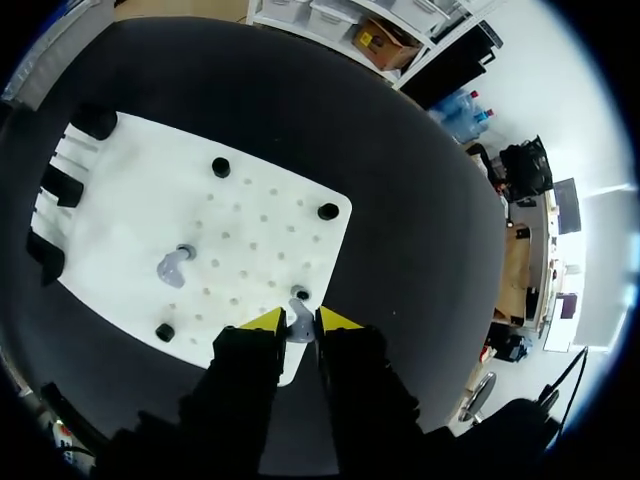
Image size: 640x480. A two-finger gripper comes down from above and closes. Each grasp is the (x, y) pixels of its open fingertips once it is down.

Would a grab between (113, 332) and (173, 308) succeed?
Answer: No

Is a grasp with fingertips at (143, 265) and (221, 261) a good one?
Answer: Yes

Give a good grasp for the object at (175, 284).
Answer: [[154, 262], [208, 265]]

